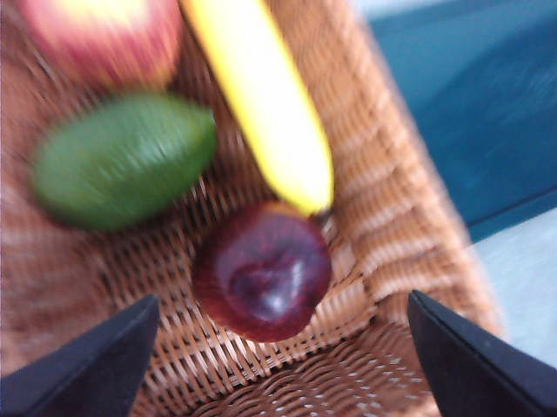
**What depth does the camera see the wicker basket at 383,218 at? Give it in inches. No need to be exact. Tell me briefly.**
The wicker basket at 383,218 sits 8in from the camera.

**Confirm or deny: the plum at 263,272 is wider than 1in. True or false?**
True.

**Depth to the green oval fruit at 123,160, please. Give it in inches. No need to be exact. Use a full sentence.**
Judging by eye, the green oval fruit at 123,160 is 7in from the camera.

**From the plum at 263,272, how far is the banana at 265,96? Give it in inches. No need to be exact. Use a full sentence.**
The 3D distance between the plum at 263,272 and the banana at 265,96 comes to 3in.

